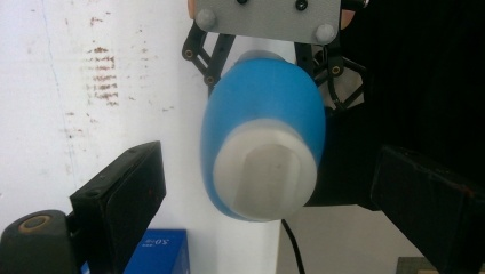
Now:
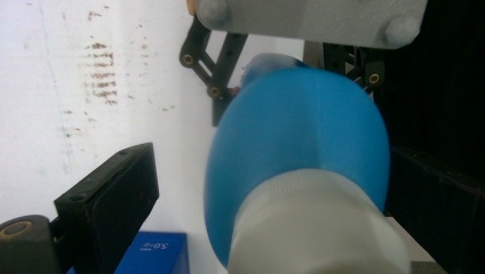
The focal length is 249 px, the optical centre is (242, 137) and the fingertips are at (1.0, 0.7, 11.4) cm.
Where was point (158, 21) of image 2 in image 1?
[157, 26]
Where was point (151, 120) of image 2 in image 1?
[151, 120]
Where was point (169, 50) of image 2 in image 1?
[169, 54]
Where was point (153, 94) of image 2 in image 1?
[153, 95]
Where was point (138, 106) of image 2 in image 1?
[139, 107]
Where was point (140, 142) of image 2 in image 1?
[145, 141]
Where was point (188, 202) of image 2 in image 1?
[187, 199]
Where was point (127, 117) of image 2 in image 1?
[128, 117]
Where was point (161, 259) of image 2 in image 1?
[163, 254]
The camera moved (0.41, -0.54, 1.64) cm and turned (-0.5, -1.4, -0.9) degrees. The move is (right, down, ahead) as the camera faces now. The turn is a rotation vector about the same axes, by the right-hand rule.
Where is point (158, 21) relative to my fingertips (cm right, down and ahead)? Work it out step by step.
In image 1: (157, 26)
Lens distortion: small
Corrected for the turn = (157, 26) rotated by (0.5, 1.4, 0.9) degrees = (165, 23)
Shift in x = 165 - 158 = 7 px, too small to triangulate
Estimated depth ~ 29.0 cm
Right of the camera ~ -9.9 cm
Down from the camera ~ -13.7 cm
Offset = (right, down, depth) - fingertips = (-9.9, -13.7, 29.0) - (1.0, 0.7, 11.4) = (-10.9, -14.4, 17.6) cm
Between the fingers? no
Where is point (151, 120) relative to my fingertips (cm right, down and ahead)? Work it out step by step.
In image 1: (151, 120)
Lens distortion: small
Corrected for the turn = (151, 120) rotated by (0.5, 1.4, 0.9) degrees = (158, 117)
Shift in x = 158 - 151 = 7 px, too small to triangulate
Estimated depth ~ 32.0 cm
Right of the camera = (x - centre x) * depth / focal length = (151 - 242) * 32.0 / 249 = -11.7 cm
Down from the camera = (y - centre y) * depth / focal length = (120 - 137) * 32.0 / 249 = -2.2 cm
Offset = (right, down, depth) - fingertips = (-11.7, -2.2, 32.0) - (1.0, 0.7, 11.4) = (-12.7, -2.9, 20.6) cm
Between the fingers? no
